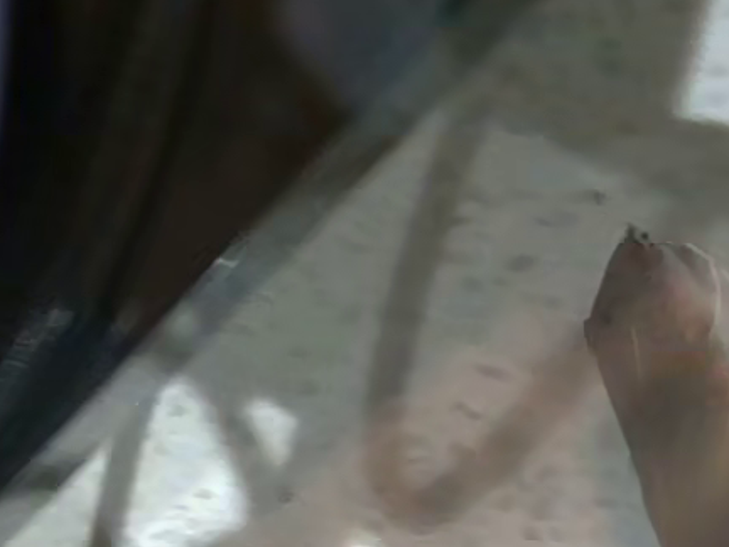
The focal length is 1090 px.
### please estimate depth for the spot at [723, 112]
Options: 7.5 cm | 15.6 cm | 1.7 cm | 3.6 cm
15.6 cm

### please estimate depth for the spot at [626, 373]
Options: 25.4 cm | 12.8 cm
12.8 cm

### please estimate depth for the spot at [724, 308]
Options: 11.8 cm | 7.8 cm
11.8 cm

